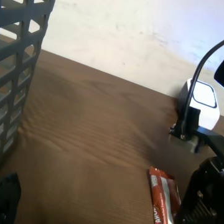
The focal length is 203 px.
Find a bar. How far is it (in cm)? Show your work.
Pixel: (164, 196)
Opposite edges: (151, 196), (177, 193)
Span in the image = √((177 − 151)² + (196 − 193)²) = 26 px
Real span ≈ 4.0 cm
Depth = focal length × real span / span in the image = 203 × 4.0 / 26 = 31.2 cm
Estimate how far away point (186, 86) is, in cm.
53.4
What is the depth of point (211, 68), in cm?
57.2
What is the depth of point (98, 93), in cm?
49.0
